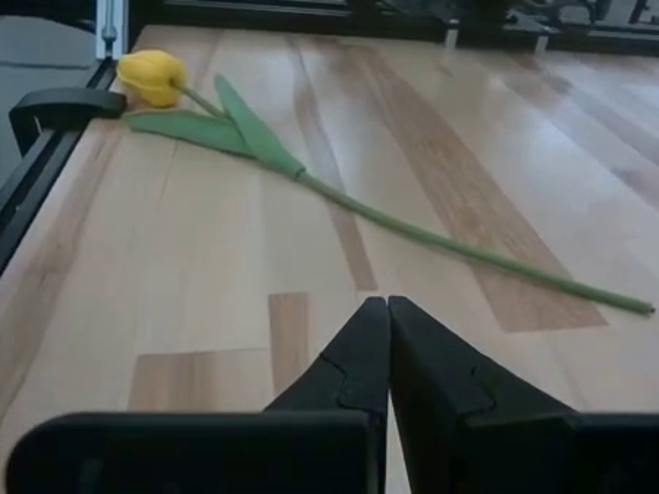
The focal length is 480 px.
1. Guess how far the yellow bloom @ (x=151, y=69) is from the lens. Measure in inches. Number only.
11.5
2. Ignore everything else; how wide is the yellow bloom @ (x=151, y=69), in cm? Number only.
4.0
